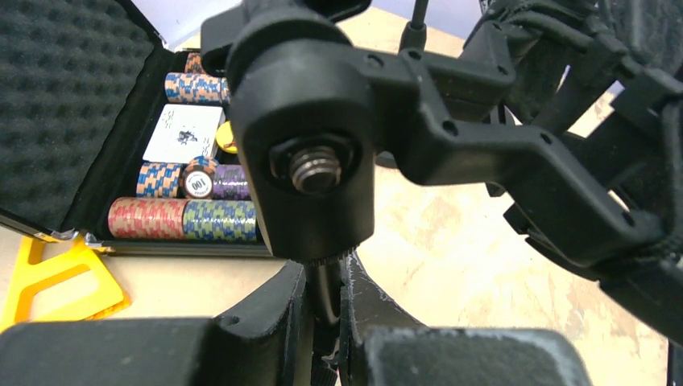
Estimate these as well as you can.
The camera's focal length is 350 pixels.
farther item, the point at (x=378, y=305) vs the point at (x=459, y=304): point at (x=459, y=304)
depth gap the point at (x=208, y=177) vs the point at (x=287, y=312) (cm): 26.9
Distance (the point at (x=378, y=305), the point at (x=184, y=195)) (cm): 32.1
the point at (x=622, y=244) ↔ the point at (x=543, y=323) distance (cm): 28.7
